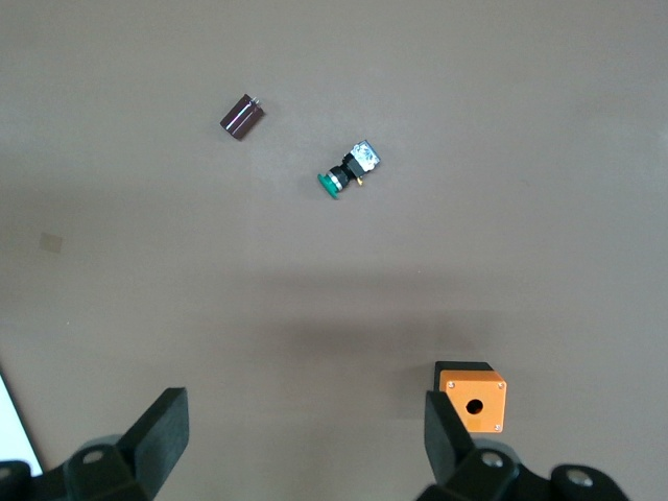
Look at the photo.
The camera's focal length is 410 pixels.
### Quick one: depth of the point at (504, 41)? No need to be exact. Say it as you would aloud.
fifty-two centimetres

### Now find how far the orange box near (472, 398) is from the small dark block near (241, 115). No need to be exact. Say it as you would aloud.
forty-seven centimetres

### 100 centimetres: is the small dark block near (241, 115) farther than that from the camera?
no

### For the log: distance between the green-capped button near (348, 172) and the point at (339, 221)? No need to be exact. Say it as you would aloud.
seven centimetres

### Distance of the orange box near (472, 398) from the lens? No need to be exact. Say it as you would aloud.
fifty-two centimetres

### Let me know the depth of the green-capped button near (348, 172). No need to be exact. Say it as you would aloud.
fifty-two centimetres

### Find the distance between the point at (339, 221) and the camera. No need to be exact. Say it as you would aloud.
fifty-five centimetres

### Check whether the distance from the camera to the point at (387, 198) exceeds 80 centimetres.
no

